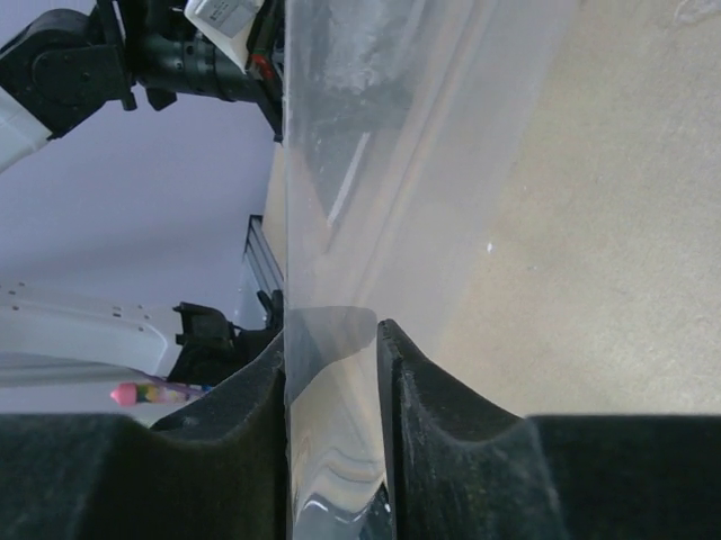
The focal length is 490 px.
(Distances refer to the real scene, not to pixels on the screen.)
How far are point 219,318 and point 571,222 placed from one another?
0.411 meters

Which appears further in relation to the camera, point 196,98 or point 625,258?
point 196,98

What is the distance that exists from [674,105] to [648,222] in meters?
0.048

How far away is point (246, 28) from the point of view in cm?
28.5

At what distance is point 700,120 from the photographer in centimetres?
19.4

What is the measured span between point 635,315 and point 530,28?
0.165m

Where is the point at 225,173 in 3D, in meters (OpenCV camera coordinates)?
(-0.207, -0.147, 0.747)

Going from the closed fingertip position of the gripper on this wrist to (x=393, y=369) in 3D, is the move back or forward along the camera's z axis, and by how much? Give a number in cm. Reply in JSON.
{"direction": "back", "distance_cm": 4.6}

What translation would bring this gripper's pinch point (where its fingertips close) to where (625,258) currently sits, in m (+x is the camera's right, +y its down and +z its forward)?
(0.124, -0.023, 0.071)

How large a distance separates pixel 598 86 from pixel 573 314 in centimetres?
11.0

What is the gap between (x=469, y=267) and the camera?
0.316 metres

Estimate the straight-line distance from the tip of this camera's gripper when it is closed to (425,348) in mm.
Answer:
216

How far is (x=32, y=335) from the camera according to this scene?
43.4 cm

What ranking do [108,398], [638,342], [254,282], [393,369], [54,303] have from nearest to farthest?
[393,369] → [638,342] → [54,303] → [254,282] → [108,398]

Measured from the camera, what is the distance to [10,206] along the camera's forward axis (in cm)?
65.5

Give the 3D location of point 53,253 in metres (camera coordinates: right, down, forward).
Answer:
(-0.458, -0.024, 0.711)

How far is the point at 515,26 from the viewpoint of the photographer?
278 millimetres

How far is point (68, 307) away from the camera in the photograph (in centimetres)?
45.1

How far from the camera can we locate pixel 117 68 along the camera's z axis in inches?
12.55

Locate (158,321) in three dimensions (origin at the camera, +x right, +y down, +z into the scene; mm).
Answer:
(-209, 53, 497)

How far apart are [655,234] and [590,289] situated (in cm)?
3.9

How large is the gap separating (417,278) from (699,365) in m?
0.180

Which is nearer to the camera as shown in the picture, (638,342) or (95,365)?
(638,342)

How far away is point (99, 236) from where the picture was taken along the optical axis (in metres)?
0.726

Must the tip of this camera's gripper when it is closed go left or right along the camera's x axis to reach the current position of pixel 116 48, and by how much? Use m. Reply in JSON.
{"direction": "left", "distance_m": 0.153}

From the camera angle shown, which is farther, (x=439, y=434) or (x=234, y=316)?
(x=234, y=316)

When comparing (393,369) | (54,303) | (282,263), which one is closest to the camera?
(393,369)
